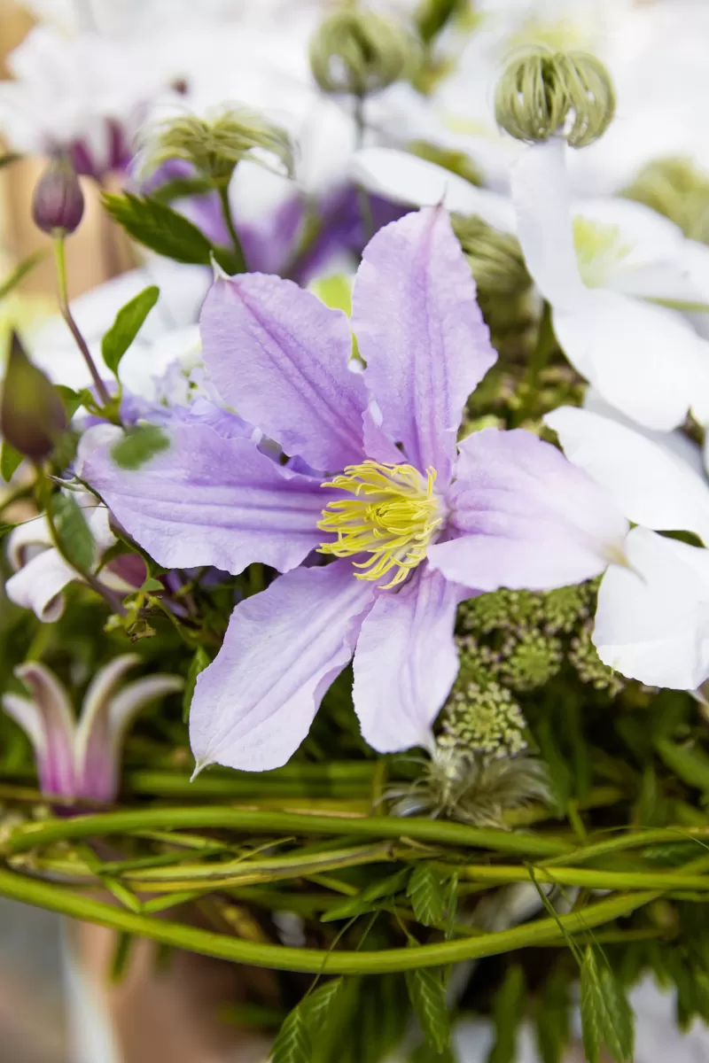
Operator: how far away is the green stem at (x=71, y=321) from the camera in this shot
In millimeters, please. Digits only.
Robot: 200
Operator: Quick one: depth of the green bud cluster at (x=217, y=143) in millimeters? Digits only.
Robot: 220
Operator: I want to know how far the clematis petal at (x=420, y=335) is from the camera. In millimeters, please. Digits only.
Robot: 192
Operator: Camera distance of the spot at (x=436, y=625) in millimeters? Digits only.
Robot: 186
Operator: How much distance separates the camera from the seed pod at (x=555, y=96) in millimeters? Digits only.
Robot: 203
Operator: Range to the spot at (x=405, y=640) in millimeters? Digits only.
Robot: 189
